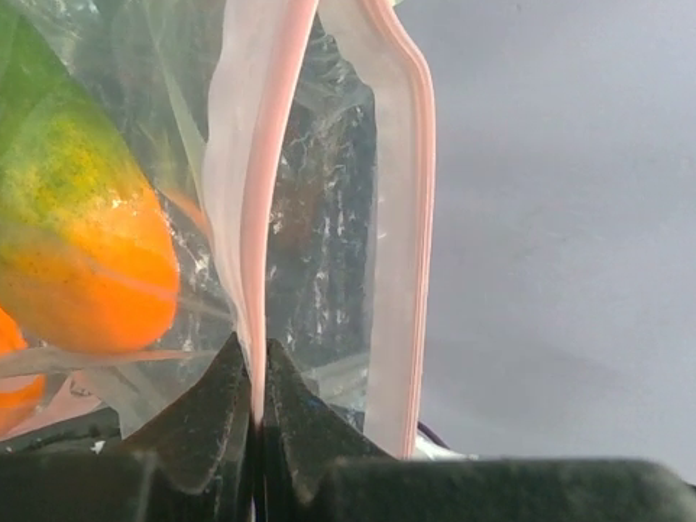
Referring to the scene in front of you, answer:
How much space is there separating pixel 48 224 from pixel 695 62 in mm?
747

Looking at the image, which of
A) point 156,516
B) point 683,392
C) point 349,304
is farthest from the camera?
point 683,392

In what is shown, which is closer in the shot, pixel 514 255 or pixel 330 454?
pixel 330 454

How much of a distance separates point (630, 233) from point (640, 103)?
146 mm

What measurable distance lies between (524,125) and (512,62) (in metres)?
0.08

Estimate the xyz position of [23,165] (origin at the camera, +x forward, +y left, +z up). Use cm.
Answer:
(17.6, 9.7, 2.9)

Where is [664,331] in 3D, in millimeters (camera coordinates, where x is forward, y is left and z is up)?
(748, -352, -80)

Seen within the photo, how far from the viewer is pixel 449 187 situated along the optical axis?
0.84 metres

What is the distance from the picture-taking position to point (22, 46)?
181 mm

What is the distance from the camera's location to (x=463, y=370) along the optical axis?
33.22 inches

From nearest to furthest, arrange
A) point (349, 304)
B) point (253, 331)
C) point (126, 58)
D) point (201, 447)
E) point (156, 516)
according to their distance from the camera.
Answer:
point (156, 516) < point (201, 447) < point (253, 331) < point (126, 58) < point (349, 304)

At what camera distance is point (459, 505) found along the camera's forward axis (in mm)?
33

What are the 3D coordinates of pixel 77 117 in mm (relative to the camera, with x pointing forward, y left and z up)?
(182, 82, 44)

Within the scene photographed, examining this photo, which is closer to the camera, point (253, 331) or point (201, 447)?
point (201, 447)

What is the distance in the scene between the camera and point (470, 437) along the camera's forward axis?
845 mm

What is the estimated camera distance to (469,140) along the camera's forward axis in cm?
82.6

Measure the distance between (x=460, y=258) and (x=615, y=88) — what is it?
0.26 meters

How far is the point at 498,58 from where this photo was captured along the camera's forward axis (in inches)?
31.83

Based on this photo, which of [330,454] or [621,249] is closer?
[330,454]

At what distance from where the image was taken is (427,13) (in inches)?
33.15

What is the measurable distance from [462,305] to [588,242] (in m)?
0.17

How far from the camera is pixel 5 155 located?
17.7 centimetres

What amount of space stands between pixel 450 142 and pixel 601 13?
0.713ft
